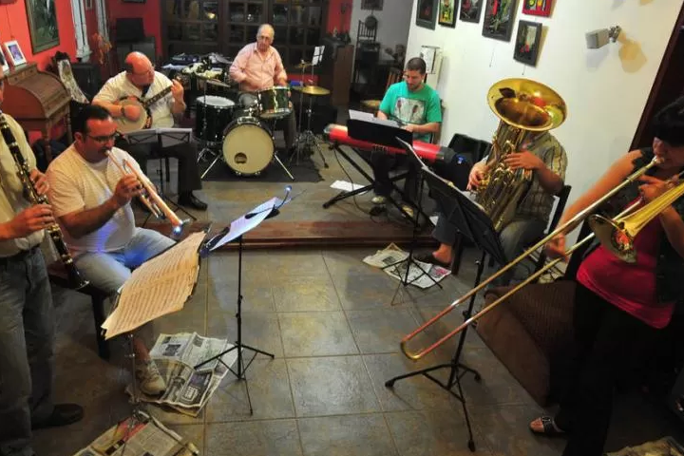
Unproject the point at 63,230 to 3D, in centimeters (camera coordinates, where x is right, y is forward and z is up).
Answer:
(-138, 251, -1)

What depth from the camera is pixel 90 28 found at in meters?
7.72

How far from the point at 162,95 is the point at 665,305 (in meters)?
4.00

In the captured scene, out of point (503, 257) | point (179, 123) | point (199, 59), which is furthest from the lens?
point (199, 59)

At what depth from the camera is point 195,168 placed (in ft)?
15.1

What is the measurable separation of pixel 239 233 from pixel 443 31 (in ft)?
16.6

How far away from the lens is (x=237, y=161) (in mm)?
5284

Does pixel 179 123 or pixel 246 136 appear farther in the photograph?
pixel 179 123

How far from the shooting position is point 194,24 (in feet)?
31.9

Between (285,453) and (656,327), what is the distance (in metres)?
1.69

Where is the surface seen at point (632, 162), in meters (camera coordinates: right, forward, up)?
(1.22, 2.14, 0.27)

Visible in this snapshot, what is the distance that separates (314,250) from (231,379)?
162cm

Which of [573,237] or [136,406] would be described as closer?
[136,406]

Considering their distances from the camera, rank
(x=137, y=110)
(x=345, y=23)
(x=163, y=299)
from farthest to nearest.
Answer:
(x=345, y=23) > (x=137, y=110) > (x=163, y=299)

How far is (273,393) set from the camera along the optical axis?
2673 mm

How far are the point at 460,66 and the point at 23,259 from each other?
504 cm

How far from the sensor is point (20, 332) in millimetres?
1944

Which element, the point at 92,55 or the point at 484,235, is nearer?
the point at 484,235

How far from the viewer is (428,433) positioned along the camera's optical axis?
8.27 ft

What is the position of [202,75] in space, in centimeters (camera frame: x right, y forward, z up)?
(-171, 626, 187)

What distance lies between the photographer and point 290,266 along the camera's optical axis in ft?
12.8

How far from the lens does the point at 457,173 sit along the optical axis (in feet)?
14.3

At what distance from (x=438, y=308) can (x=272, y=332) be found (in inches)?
46.9
